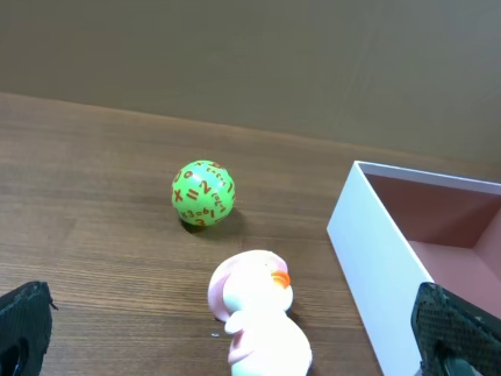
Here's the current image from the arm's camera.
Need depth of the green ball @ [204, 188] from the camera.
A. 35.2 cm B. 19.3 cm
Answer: A
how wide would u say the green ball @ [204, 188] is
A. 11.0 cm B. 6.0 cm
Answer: B
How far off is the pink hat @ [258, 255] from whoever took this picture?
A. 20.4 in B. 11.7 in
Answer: B
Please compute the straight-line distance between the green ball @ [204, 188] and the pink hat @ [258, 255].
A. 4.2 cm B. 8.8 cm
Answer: B
